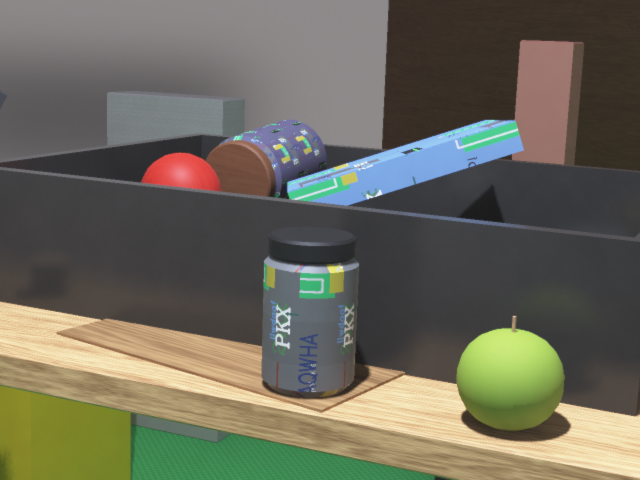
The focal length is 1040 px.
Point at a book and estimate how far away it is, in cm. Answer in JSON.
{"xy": [409, 164], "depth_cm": 91.6}
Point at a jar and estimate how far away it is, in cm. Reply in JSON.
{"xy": [309, 311], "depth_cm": 69.6}
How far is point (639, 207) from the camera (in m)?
1.058
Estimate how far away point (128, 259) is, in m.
0.868
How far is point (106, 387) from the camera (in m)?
0.758
